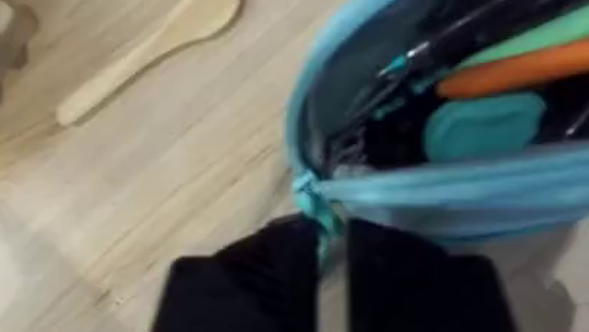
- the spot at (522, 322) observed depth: 0.195 m
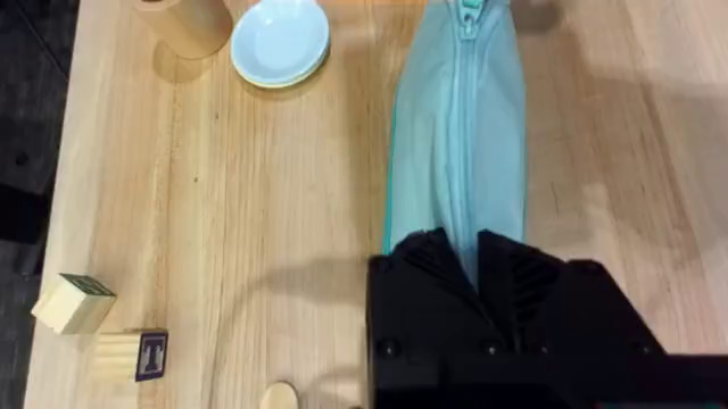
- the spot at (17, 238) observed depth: 1.151 m
